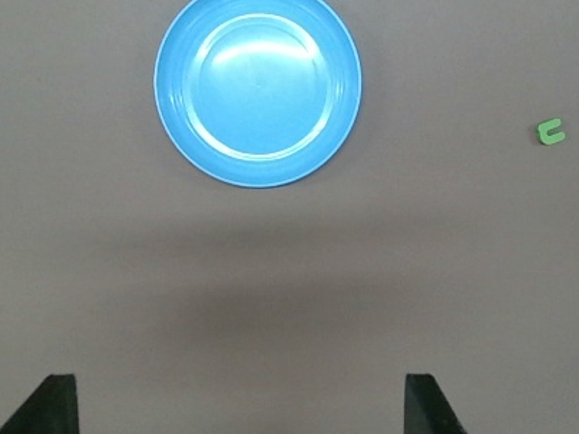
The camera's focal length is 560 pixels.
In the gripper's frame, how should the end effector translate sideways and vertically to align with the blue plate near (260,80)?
left 0.008m / up 0.122m
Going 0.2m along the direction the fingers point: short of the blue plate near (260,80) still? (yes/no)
yes
